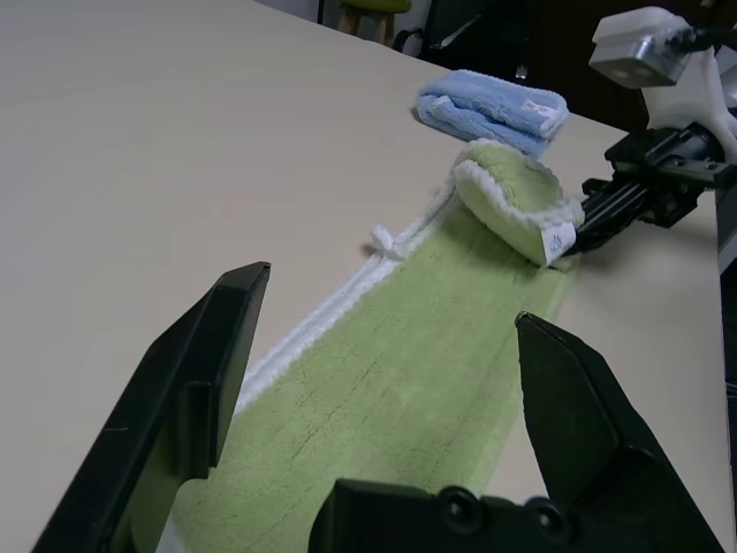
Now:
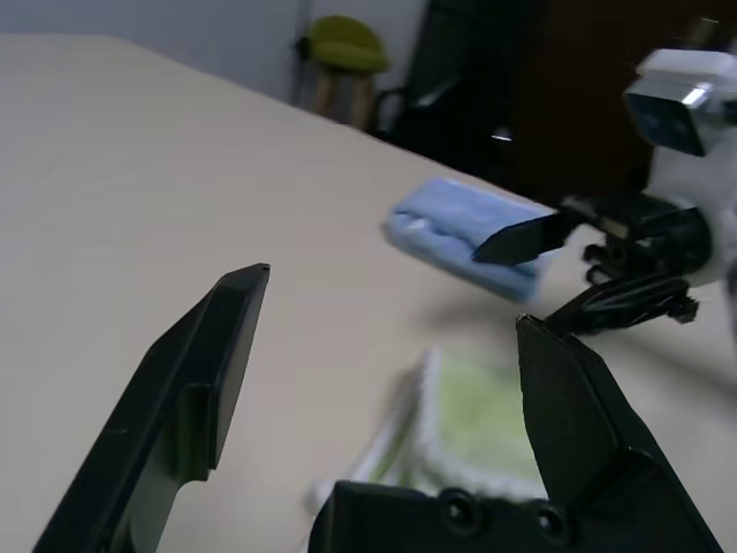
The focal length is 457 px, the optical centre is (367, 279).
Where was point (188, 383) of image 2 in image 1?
on the gripper
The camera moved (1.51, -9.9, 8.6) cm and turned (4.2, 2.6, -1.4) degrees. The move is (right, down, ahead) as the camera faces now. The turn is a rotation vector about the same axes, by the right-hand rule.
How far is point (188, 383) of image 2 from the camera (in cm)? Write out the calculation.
Same point in image 1: it moves with the camera, so can't triangulate
Depth by eye ≈ 7.4 cm
